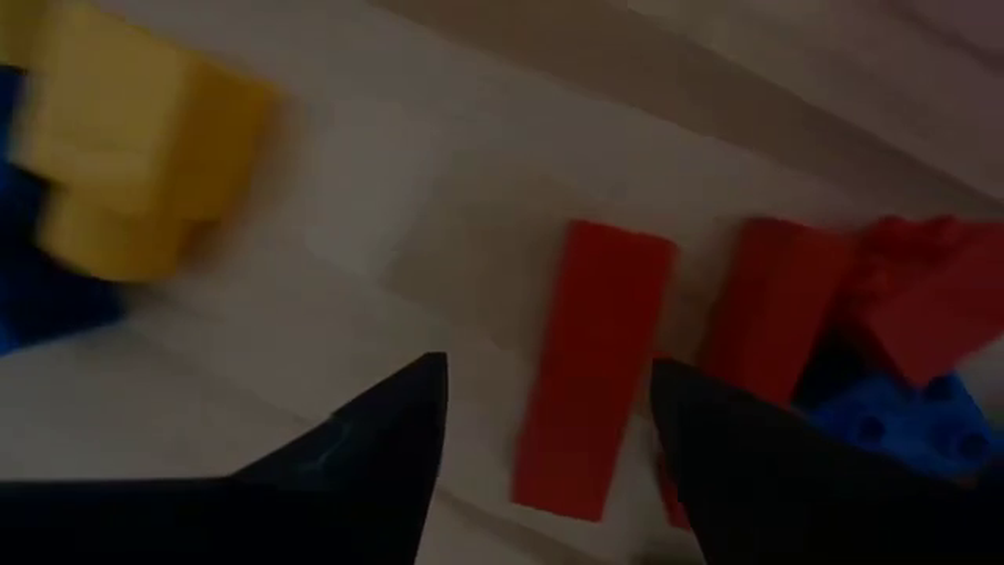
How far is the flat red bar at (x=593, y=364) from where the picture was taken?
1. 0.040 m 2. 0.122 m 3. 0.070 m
2.
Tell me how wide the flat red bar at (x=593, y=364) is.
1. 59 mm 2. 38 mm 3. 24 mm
3.
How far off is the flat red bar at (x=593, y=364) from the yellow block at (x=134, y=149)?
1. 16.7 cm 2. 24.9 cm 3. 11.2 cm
3.
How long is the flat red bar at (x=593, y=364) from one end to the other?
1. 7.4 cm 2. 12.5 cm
1.
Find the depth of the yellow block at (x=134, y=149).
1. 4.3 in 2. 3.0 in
1.
